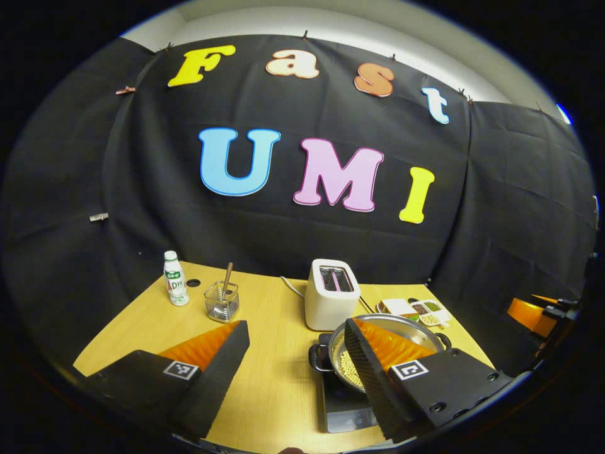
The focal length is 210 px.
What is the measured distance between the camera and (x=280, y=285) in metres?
0.753

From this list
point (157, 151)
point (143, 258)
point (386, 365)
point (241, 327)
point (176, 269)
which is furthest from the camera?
point (143, 258)

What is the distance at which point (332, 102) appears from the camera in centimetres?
69.9

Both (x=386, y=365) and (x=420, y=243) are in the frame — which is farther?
(x=420, y=243)

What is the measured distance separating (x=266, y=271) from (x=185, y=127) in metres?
0.818

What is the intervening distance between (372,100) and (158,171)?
1.005m

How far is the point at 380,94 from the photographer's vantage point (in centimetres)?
68.5

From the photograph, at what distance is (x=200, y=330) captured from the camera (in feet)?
1.425

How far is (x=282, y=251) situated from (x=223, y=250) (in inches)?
10.27

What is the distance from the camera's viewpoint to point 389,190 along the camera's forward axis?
820 mm

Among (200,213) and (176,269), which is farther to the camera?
(200,213)

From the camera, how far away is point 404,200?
836mm

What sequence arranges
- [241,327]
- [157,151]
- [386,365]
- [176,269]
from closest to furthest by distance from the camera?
1. [386,365]
2. [241,327]
3. [176,269]
4. [157,151]

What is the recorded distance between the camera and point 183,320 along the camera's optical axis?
453mm

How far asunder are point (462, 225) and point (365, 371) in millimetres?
1174

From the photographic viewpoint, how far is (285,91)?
2.193 feet

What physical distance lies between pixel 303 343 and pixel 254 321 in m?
0.162

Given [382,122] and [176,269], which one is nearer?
[176,269]

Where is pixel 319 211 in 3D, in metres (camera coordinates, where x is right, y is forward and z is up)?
(0.068, 0.819, 0.072)

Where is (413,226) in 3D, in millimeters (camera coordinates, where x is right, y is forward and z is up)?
(539, 880, 8)

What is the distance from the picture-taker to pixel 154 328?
378mm

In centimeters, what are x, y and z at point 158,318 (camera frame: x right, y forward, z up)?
(-42.0, 42.0, -30.3)

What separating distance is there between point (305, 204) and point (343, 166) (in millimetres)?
236
